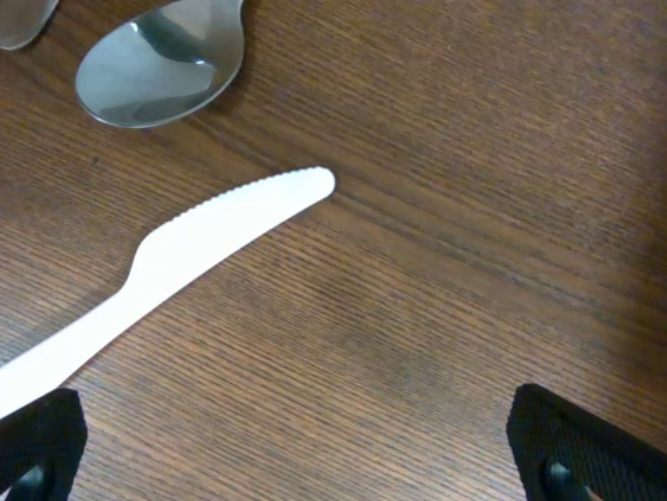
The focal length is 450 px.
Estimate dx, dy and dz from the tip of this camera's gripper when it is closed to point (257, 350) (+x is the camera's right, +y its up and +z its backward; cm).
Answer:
(-1.9, -0.1, -6.4)

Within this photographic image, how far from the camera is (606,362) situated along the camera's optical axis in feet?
0.545

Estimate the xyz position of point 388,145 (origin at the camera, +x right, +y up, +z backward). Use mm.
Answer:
(20, 38, -166)

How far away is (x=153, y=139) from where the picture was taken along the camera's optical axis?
6.33 inches

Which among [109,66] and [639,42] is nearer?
[109,66]

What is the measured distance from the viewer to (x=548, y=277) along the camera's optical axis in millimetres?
167

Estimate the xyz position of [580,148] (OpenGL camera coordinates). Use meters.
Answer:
(0.090, 0.037, -0.170)

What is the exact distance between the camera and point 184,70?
148 millimetres

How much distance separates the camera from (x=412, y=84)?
16.8cm

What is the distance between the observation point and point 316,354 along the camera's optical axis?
16.0 cm

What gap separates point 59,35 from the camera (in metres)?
0.161

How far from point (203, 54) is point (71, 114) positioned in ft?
0.182

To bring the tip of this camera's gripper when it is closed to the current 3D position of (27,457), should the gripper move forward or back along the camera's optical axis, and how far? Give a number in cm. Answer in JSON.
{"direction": "back", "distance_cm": 2.2}

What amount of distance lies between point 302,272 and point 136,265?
0.193ft

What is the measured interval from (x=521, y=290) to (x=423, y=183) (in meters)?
0.052

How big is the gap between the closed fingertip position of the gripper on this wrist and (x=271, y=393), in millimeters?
67

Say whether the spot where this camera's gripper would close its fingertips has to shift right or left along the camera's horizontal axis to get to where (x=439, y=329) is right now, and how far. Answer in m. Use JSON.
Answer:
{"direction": "right", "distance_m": 0.045}

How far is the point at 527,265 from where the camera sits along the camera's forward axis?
0.546 feet

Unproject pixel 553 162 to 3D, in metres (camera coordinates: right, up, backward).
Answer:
(0.080, 0.032, -0.169)

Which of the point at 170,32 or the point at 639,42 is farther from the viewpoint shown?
the point at 639,42

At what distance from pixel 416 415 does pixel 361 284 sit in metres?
0.050

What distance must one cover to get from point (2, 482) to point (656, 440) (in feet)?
0.640

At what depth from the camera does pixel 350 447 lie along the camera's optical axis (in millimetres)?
159

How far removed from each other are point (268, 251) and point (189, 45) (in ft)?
0.248
